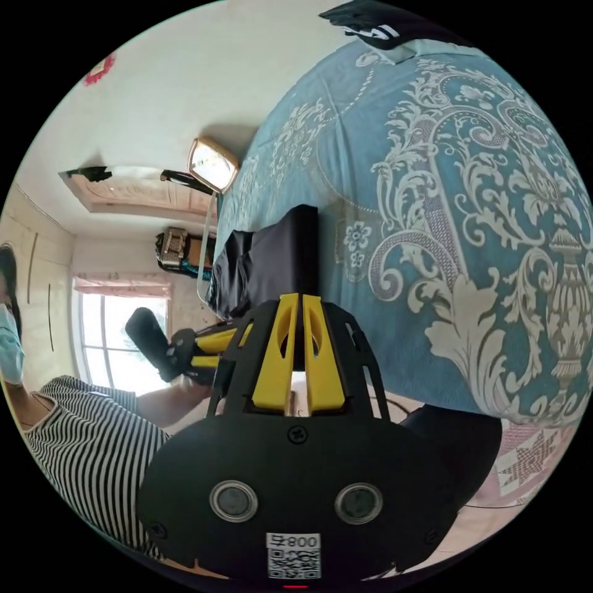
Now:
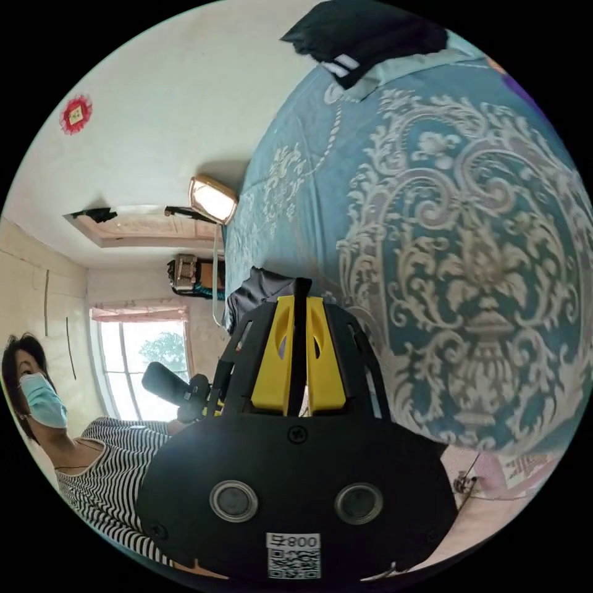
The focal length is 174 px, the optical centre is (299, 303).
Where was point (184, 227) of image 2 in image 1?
[178, 196]
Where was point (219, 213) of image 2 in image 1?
[217, 181]
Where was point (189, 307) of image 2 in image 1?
[173, 285]
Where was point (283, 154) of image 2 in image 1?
[301, 110]
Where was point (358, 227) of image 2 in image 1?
[401, 147]
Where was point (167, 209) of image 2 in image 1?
[163, 173]
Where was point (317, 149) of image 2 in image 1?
[344, 98]
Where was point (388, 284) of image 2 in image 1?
[453, 196]
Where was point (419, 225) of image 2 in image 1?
[476, 144]
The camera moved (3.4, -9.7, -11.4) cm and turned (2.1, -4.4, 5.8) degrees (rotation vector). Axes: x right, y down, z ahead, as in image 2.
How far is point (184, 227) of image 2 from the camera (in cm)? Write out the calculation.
In image 1: (178, 196)
Lens distortion: too large to triangulate
Estimated depth ≈ 197.5 cm
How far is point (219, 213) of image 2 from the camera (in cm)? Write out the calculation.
In image 1: (217, 181)
Lens distortion: too large to triangulate
Estimated depth ≈ 136.9 cm
